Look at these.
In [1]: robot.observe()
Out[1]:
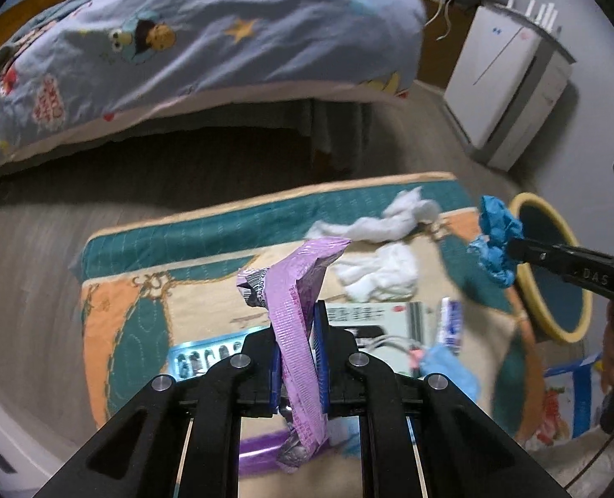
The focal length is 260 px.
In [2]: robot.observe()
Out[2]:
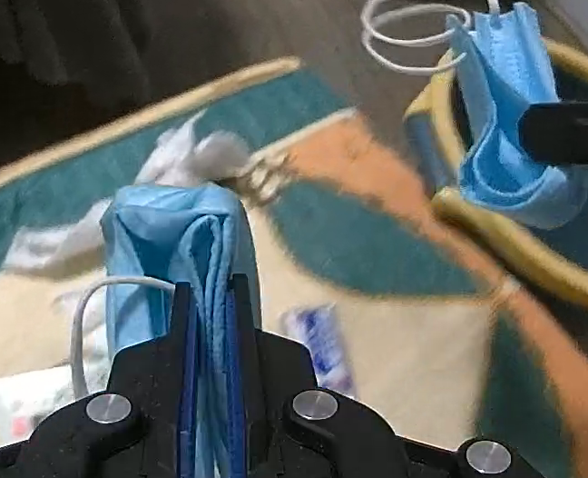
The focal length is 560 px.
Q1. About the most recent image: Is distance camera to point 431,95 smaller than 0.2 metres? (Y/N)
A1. N

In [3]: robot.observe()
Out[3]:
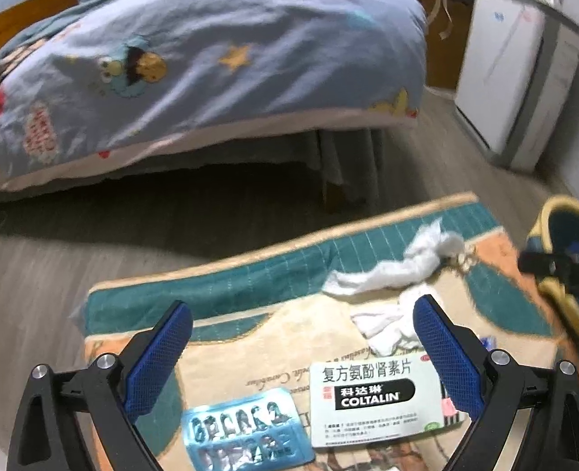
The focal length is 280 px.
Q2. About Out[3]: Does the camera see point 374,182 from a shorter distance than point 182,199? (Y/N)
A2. Y

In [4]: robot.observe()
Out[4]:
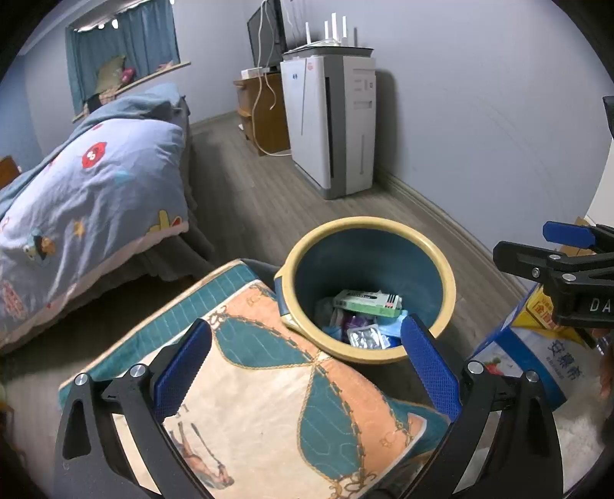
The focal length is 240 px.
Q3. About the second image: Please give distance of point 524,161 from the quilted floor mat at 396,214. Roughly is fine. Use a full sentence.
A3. The estimated distance from the quilted floor mat at 396,214 to point 524,161 is 0.17 metres.

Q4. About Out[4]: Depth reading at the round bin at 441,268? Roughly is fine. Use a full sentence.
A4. By my estimate, the round bin at 441,268 is 0.32 metres from the camera.

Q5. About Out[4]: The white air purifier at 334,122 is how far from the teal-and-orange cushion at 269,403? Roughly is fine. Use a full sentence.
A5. A string stretched from the teal-and-orange cushion at 269,403 to the white air purifier at 334,122 would measure 0.79 metres.

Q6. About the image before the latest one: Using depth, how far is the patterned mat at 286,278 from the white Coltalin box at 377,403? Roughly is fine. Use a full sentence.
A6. The patterned mat at 286,278 and the white Coltalin box at 377,403 are 0.14 metres apart.

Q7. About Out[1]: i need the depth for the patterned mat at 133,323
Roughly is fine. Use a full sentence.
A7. The estimated depth of the patterned mat at 133,323 from the camera is 0.20 metres.

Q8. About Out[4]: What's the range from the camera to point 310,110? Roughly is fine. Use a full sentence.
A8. Along the camera's viewing axis, point 310,110 is 0.73 metres out.

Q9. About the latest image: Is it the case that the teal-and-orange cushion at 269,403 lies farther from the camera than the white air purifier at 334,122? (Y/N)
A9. N

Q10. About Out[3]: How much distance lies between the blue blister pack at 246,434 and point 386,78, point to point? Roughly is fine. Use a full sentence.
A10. The estimated distance from point 386,78 to the blue blister pack at 246,434 is 0.41 metres.

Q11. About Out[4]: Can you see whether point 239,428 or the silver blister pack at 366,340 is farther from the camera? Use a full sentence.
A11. Of point 239,428 and the silver blister pack at 366,340, the one with the larger depth is the silver blister pack at 366,340.

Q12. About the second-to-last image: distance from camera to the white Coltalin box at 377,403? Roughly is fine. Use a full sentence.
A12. The z-distance from the camera to the white Coltalin box at 377,403 is 0.18 metres.

